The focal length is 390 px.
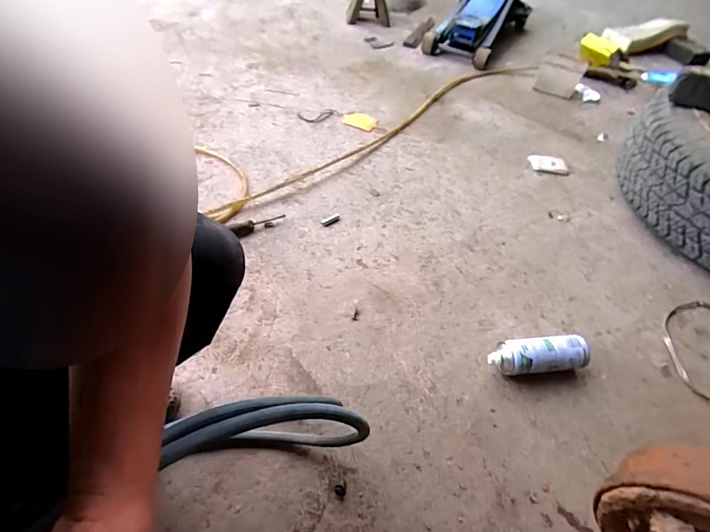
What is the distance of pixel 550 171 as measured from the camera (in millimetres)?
1124

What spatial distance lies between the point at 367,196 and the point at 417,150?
9.95 inches

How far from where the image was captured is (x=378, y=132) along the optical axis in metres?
1.192

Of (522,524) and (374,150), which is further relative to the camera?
(374,150)

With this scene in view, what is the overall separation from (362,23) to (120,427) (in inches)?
68.26

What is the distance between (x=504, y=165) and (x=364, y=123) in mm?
443

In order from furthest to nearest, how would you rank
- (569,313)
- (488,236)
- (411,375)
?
(488,236)
(569,313)
(411,375)

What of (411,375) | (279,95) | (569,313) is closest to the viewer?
(411,375)

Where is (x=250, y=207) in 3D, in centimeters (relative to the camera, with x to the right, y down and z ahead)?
(-25.7, -14.4, 97.3)

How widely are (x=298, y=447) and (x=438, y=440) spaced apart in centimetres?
23.8

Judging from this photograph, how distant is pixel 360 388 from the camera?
724 mm

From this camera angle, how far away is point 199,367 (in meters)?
0.722

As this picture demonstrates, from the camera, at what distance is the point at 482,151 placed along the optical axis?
1175 millimetres

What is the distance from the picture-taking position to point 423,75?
1.407 meters

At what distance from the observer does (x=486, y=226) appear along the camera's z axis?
3.243 ft

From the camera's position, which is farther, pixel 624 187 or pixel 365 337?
pixel 624 187

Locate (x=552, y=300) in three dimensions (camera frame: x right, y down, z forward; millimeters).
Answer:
(436, 76, 867)

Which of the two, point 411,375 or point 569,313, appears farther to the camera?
point 569,313

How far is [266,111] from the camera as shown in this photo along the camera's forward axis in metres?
1.246

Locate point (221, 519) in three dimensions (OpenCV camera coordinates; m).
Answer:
(-0.198, 0.376, 0.583)

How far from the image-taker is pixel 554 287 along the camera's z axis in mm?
889

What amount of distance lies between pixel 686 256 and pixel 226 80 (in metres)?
1.399

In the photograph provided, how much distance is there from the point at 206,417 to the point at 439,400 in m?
0.451
